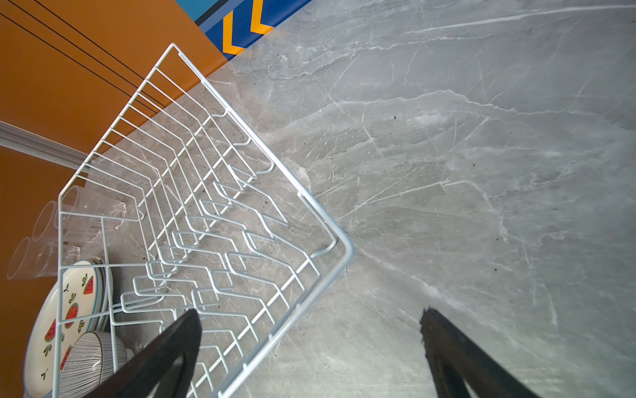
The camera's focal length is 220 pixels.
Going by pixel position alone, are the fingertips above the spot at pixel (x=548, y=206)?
No.

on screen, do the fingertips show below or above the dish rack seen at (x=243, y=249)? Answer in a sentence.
The fingertips appear below the dish rack seen at (x=243, y=249) in the photo.

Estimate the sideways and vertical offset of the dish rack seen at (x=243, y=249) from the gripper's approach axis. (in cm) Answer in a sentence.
You'd move 9.2 cm to the left and 12.5 cm down.

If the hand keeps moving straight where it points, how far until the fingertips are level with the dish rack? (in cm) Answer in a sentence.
The dish rack is 19.1 cm ahead.

